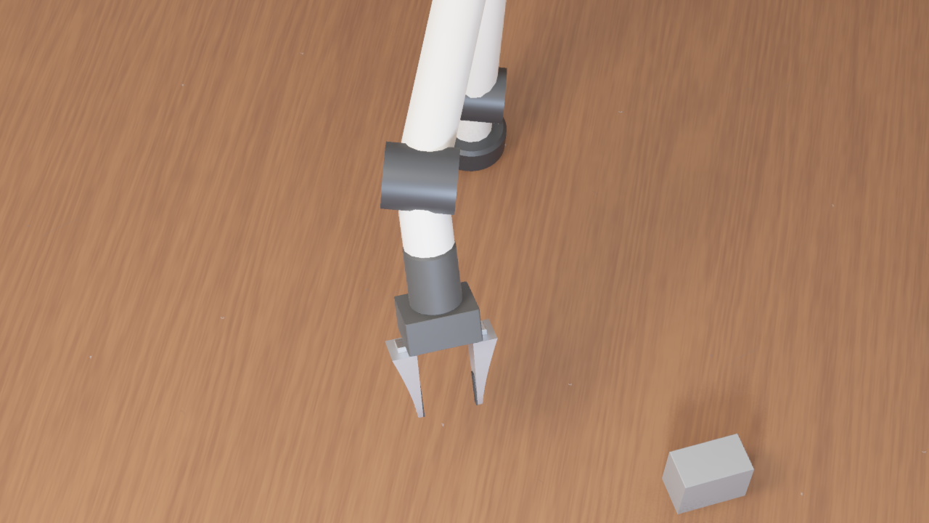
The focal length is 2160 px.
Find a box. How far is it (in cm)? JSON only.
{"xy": [707, 473], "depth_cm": 213.3}
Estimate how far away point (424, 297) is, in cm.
199.0
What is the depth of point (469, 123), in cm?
235.0
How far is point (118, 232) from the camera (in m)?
2.322
